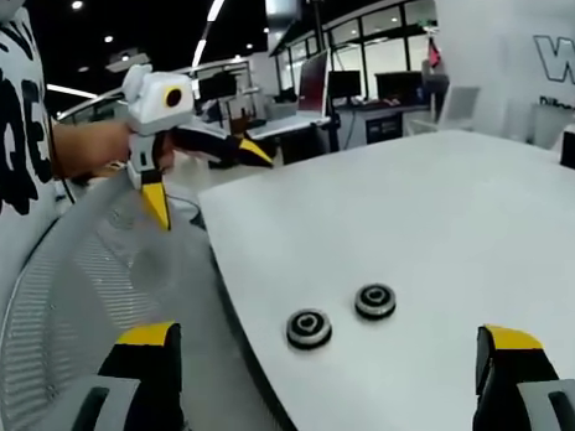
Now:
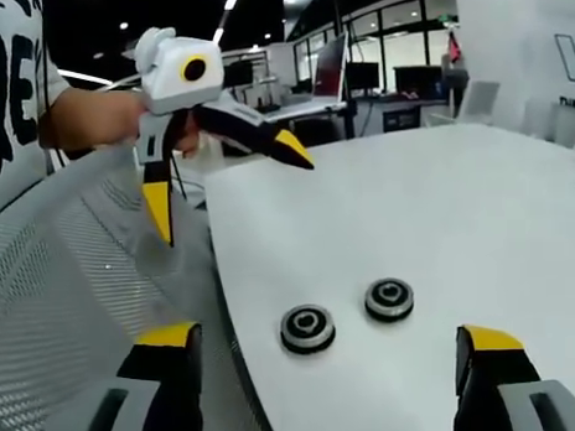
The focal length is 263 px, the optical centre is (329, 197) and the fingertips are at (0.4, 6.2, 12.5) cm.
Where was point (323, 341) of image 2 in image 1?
[322, 338]
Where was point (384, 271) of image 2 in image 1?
[369, 275]
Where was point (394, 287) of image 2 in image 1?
[379, 291]
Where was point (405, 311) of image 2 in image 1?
[389, 310]
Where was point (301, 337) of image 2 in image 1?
[304, 335]
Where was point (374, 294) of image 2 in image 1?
[362, 297]
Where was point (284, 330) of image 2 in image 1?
[289, 330]
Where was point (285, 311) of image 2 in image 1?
[289, 315]
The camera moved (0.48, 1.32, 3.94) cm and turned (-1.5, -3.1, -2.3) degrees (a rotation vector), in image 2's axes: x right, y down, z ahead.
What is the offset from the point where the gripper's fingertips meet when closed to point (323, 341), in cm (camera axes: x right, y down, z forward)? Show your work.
In image 1: (322, 338)
Lens distortion: too large to triangulate
Depth ~ 17.3 cm
Right of the camera ~ -0.4 cm
Down from the camera ~ 10.6 cm
From the fingertips = (right, down, depth) - fingertips = (-0.4, 10.6, 17.3) - (0.4, 6.2, 12.5) = (-0.8, 4.4, 4.8) cm
Between the fingers? no
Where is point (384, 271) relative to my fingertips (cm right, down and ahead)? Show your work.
In image 1: (369, 275)
Lens distortion: small
Corrected for the turn = (369, 275) rotated by (1.5, 3.1, 2.3) degrees = (380, 270)
Shift in x = 380 - 384 = -4 px, too small to triangulate
Depth ~ 26.2 cm
Right of the camera ~ 5.8 cm
Down from the camera ~ 7.8 cm
From the fingertips = (right, down, depth) - fingertips = (5.8, 7.8, 26.2) - (0.4, 6.2, 12.5) = (5.4, 1.6, 13.7) cm
Between the fingers? no
